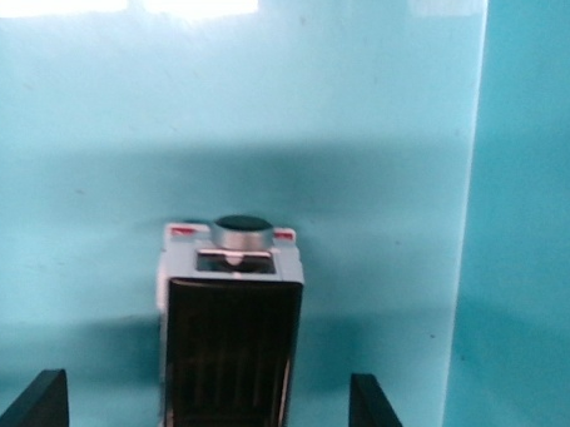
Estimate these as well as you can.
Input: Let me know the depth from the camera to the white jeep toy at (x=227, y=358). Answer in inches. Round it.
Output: 6 in
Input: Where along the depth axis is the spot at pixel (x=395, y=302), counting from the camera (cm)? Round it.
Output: 22 cm
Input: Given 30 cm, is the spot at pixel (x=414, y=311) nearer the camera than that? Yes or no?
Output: yes
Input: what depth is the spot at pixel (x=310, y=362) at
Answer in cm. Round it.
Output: 22 cm
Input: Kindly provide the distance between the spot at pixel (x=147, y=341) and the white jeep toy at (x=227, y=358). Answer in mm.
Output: 65 mm
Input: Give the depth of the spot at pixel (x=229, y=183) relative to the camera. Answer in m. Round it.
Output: 0.19 m
